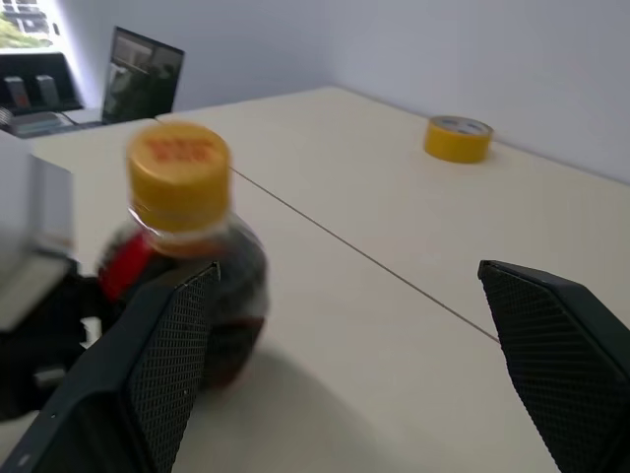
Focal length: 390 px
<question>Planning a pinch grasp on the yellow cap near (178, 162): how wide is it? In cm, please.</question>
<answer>3.0 cm.</answer>
